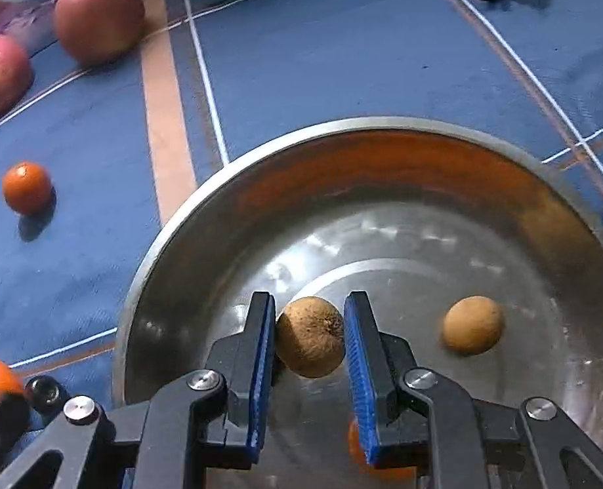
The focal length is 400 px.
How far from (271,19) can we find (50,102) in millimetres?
197

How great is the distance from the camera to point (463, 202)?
0.184 m

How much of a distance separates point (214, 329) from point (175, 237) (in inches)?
1.91

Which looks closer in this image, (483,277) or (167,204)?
(483,277)

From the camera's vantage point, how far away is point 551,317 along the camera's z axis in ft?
0.534

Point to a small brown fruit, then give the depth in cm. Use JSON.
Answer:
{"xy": [310, 335], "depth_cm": 12.2}

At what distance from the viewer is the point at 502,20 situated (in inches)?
9.00

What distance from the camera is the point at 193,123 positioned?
0.772 feet

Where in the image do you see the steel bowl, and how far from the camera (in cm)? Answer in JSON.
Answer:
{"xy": [373, 131], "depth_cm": 17.9}

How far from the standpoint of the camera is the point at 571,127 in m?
0.193

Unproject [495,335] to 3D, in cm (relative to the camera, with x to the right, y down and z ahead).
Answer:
(7.9, 4.0, 15.0)

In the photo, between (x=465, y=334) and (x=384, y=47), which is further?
(x=384, y=47)

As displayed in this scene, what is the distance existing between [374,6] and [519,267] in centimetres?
20.4

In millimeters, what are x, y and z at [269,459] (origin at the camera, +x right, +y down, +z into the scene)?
(-15, 100, 167)

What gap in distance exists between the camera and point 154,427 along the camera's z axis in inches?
2.64

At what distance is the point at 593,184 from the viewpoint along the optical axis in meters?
0.180

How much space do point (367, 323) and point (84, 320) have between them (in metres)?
0.174

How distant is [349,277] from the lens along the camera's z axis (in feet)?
0.624

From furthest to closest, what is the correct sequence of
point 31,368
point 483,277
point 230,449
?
1. point 31,368
2. point 483,277
3. point 230,449
